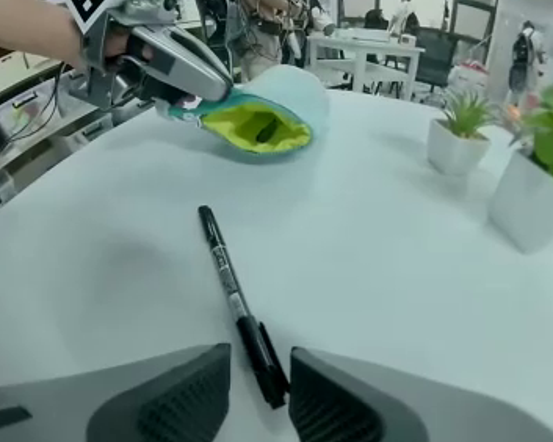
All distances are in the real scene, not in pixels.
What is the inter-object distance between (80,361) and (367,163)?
0.299m

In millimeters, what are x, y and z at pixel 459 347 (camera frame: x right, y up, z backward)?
(106, -69, -107)

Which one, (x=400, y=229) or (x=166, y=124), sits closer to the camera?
(x=400, y=229)

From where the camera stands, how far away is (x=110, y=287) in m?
0.144

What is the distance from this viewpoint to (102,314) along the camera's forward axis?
0.129m

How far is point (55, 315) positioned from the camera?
125 mm

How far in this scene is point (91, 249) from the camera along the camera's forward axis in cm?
17.2

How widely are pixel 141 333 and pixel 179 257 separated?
0.059 metres

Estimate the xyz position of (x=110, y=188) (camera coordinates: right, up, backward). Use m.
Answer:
(-0.192, 0.040, -0.240)

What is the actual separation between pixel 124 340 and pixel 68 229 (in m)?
0.156

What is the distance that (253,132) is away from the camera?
249mm

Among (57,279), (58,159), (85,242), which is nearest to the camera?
(57,279)

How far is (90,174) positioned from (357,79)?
1640 millimetres

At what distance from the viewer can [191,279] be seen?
14.9 cm

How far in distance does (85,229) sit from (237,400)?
20.8 centimetres

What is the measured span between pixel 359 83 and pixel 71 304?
1.768m

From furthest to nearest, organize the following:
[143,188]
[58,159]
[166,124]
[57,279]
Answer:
1. [58,159]
2. [166,124]
3. [143,188]
4. [57,279]

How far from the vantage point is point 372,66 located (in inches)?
66.26

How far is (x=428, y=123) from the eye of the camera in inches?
13.46

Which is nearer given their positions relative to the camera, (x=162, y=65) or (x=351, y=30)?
(x=162, y=65)

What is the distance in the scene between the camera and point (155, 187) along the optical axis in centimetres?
23.3

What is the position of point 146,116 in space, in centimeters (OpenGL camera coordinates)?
(-25.3, 21.0, -41.5)

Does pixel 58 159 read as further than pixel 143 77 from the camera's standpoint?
Yes
